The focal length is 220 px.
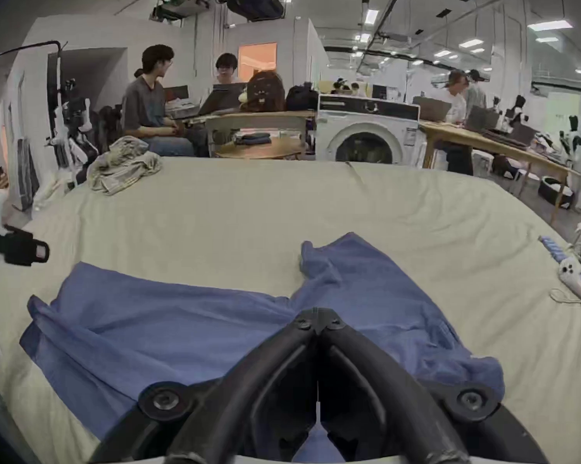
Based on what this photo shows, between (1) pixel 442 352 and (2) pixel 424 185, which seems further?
(2) pixel 424 185

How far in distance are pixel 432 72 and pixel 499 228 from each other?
318.69 inches

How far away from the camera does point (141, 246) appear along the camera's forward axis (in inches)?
15.49

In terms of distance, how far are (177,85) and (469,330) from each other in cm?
628.3

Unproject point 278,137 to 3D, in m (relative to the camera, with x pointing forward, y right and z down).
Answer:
(1.924, -0.123, -0.870)

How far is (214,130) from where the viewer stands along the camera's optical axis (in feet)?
5.270

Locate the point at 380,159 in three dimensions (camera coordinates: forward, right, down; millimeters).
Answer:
(1197, 539, -434)

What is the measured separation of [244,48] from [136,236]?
6396 millimetres

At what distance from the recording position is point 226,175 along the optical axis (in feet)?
2.362

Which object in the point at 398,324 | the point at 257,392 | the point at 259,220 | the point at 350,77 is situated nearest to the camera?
the point at 257,392

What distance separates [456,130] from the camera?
3.212 ft

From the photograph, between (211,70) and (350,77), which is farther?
(350,77)

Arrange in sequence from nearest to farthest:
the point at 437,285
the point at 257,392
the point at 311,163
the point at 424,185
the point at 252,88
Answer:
the point at 257,392
the point at 437,285
the point at 424,185
the point at 311,163
the point at 252,88

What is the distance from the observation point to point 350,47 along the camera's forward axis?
5.210m

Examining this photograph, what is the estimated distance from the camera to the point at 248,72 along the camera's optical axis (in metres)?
4.893

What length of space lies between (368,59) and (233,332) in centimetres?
806.2

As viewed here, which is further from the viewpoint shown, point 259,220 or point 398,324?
point 259,220

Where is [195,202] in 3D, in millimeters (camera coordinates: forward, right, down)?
(551, -253, -74)

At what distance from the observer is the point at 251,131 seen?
6.391ft

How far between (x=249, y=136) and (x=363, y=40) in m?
6.717

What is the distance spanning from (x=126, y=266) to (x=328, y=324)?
1.354 feet

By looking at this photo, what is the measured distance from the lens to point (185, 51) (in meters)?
3.926

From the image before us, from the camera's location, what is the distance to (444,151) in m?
1.639
